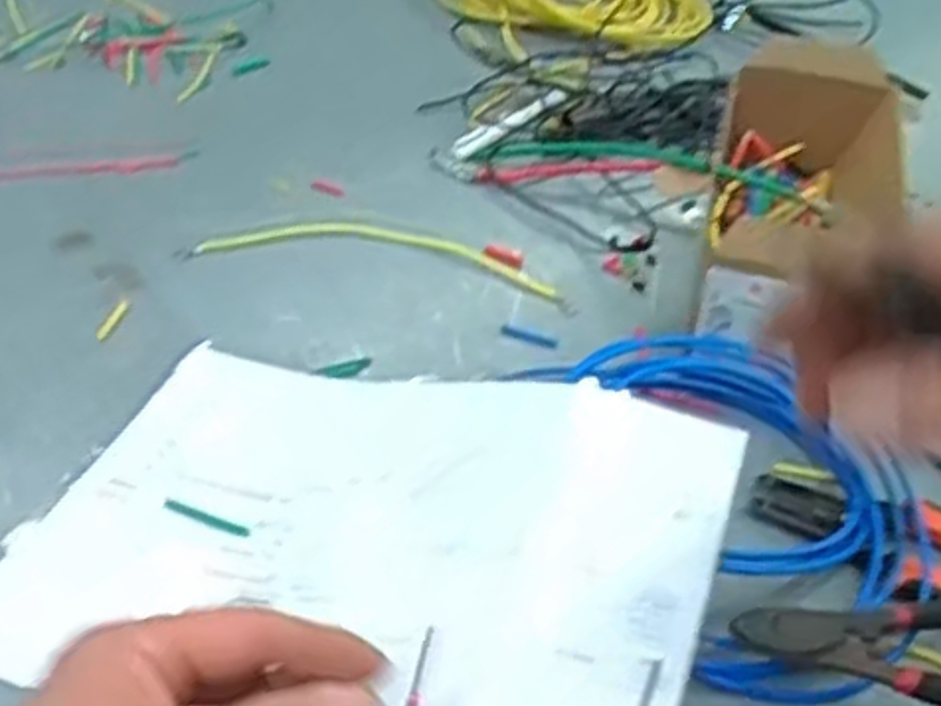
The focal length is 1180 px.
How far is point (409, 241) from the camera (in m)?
0.715
